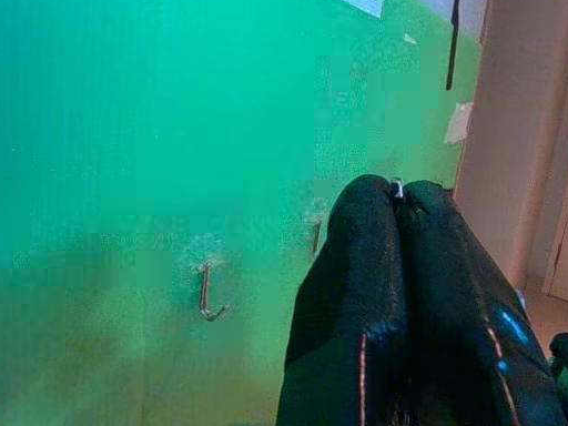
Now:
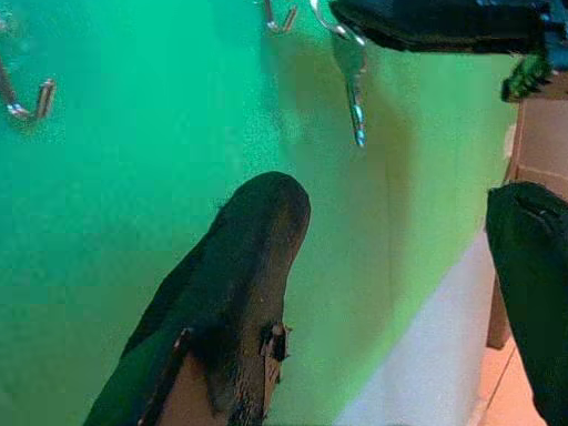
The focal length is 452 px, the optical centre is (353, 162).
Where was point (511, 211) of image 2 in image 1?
on the gripper
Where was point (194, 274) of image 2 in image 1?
on the gripper
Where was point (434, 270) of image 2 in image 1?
out of view
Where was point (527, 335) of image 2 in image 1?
on the gripper
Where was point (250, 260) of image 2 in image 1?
on the gripper
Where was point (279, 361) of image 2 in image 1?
on the gripper
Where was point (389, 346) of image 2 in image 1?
out of view
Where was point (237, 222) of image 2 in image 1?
on the gripper
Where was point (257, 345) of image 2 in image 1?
on the gripper
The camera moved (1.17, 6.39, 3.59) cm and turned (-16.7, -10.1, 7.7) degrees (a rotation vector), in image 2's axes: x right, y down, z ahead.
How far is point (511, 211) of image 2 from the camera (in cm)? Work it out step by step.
Match in image 1: it moves with the camera, so can't triangulate
Depth ≈ 8.8 cm
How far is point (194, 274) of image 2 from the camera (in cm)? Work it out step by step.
Match in image 1: it moves with the camera, so can't triangulate
Depth ≈ 6.8 cm
